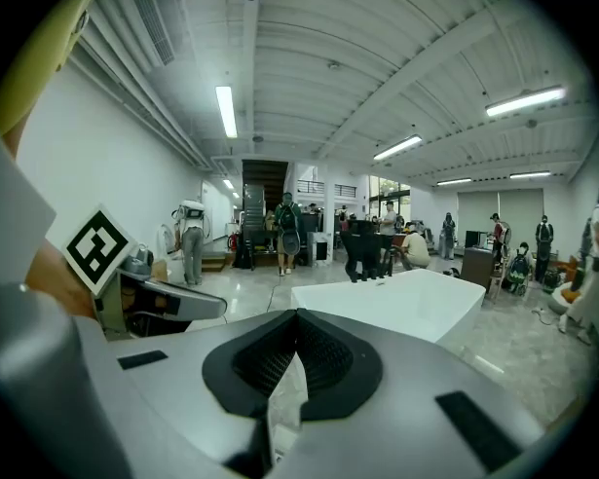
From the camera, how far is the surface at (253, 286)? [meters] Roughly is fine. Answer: Around 2.23 m.
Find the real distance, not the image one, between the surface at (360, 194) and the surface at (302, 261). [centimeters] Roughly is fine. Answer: Roughly 311 cm in a straight line.
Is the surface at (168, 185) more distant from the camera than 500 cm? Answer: No
